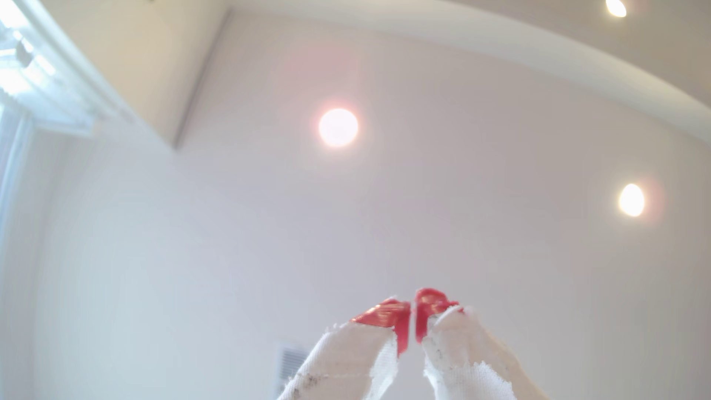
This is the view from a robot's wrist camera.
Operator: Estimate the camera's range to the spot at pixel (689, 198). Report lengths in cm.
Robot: Somewhere near 77.1 centimetres.
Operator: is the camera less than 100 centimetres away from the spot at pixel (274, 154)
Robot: yes
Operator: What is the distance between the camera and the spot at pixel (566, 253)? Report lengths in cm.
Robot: I'd say 74.5 centimetres.
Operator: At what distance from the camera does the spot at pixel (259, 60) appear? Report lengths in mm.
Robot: Maybe 773 millimetres.
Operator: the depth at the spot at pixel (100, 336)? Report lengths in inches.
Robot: Roughly 27.6 inches from the viewpoint.
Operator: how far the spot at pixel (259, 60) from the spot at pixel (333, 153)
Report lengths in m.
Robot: Roughly 0.229 metres in a straight line.
